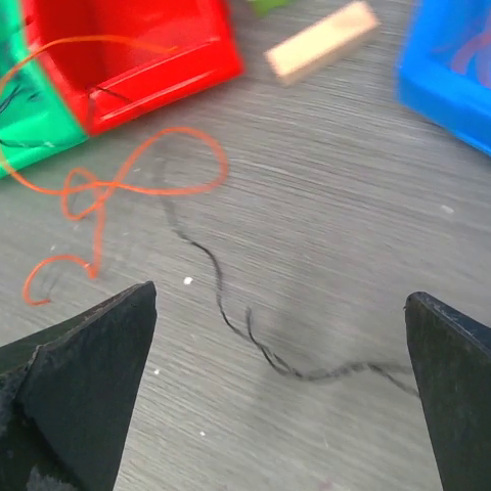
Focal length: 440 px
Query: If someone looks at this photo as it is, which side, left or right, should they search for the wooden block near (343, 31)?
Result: right
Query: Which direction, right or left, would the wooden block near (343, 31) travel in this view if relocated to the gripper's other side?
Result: left
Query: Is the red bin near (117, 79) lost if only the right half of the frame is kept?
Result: yes
